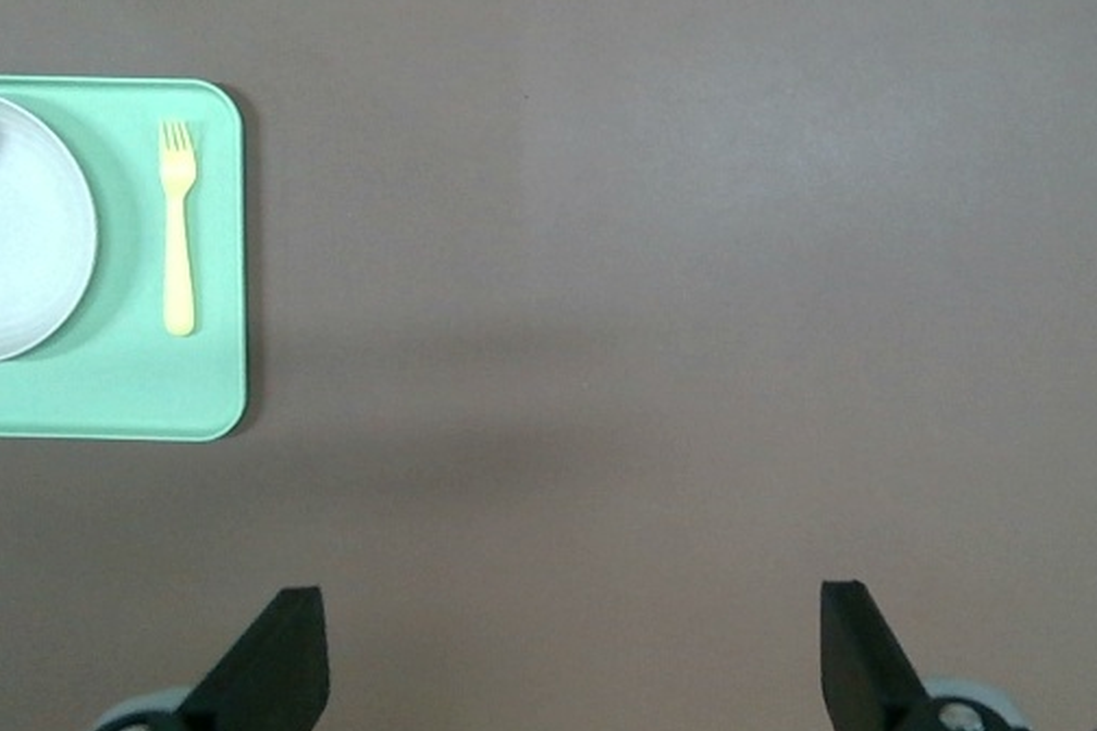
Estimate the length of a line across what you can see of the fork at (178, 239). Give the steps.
Real size ≈ 15.7 cm
Edges: (178, 122), (178, 336)
Size in the image = 336 − 122 = 214 px
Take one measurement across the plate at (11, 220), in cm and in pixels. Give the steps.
Real size ≈ 18.3 cm
Edges: (13, 103), (13, 355)
Size in the image = 355 − 103 = 252 px
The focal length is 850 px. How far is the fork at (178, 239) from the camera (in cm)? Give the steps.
Depth = focal length × real size ÷ size in the image = 850 × 15.7 ÷ 214 = 62.4 cm
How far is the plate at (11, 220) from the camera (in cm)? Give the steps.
Depth = focal length × real size ÷ size in the image = 850 × 18.3 ÷ 252 = 61.7 cm
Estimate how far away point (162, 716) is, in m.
0.11
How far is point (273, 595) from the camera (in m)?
0.65
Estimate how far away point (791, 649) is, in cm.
64.7
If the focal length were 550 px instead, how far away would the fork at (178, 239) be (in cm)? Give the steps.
Depth = focal length × real size ÷ size in the image = 550 × 15.7 ÷ 214 = 40.4 cm
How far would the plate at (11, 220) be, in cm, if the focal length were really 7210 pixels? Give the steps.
Depth = focal length × real size ÷ size in the image = 7210 × 18.3 ÷ 252 = 523.6 cm
